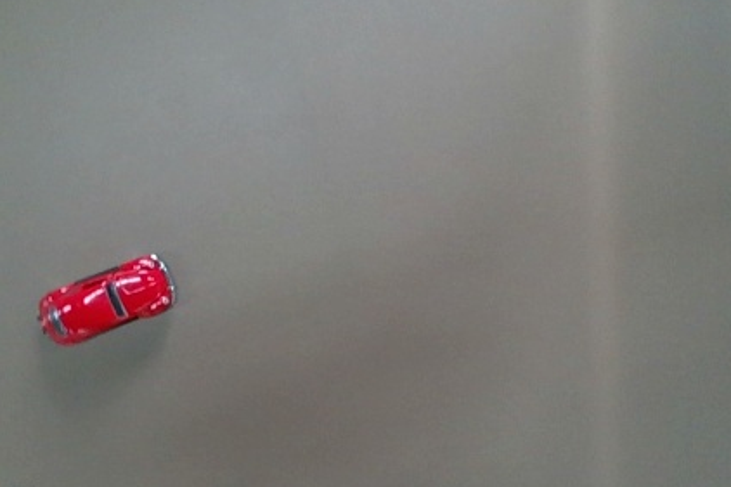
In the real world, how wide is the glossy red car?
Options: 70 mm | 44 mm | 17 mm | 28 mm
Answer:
44 mm
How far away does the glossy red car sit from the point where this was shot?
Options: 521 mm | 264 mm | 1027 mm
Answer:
521 mm
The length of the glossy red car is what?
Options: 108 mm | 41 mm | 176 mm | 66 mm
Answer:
108 mm
